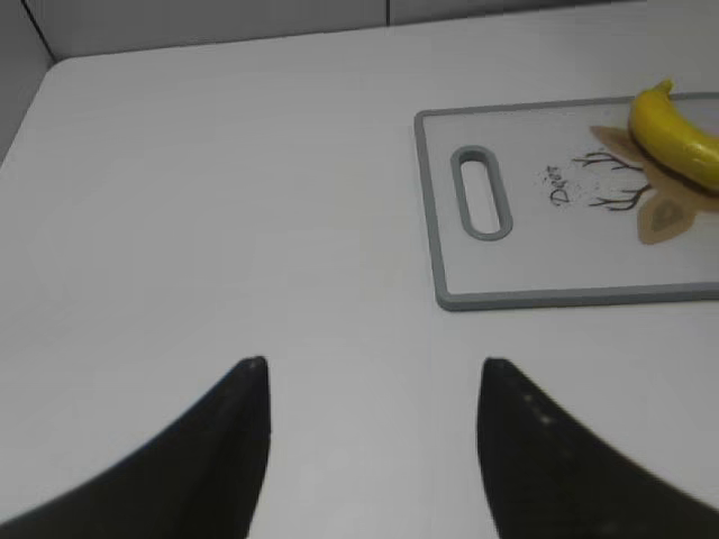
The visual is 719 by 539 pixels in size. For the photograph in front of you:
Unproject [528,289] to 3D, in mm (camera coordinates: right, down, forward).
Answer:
(120, 26, 398)

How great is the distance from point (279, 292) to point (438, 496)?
0.183 metres

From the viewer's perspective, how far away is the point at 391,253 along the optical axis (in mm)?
436

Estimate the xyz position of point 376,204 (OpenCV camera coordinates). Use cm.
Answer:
(1.2, -4.1, 47.0)

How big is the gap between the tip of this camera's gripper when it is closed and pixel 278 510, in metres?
0.238

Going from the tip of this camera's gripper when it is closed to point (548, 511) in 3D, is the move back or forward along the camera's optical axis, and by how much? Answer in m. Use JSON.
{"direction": "back", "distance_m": 0.042}

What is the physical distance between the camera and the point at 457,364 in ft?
1.225

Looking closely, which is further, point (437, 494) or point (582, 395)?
point (582, 395)

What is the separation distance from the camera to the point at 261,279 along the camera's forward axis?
1.402ft

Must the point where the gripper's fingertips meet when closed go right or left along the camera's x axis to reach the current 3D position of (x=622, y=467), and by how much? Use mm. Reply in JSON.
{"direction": "right", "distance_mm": 34}

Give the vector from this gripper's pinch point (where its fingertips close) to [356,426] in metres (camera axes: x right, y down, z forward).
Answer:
(-0.006, 0.077, 0.230)

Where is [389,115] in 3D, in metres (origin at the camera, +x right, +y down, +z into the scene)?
(0.027, -0.136, 0.545)

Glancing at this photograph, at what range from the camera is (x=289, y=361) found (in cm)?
38.2

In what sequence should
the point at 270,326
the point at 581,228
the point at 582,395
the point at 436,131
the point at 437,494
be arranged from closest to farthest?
the point at 437,494 < the point at 582,395 < the point at 270,326 < the point at 581,228 < the point at 436,131

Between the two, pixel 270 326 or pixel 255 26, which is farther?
pixel 255 26

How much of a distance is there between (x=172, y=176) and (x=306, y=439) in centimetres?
28.2

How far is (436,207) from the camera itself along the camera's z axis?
455 mm

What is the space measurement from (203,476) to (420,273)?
1.152 feet

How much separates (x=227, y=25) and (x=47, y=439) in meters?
0.471

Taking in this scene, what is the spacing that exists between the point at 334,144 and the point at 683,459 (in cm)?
36.7

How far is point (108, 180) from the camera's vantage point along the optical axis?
508 mm

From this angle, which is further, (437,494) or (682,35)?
(682,35)

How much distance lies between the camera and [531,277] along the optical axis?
0.405 metres

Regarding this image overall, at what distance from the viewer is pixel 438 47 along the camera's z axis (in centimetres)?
61.4

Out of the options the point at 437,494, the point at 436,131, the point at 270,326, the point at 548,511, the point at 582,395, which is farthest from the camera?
the point at 436,131

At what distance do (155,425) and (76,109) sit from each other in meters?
0.380

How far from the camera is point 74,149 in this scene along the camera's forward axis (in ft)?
1.765
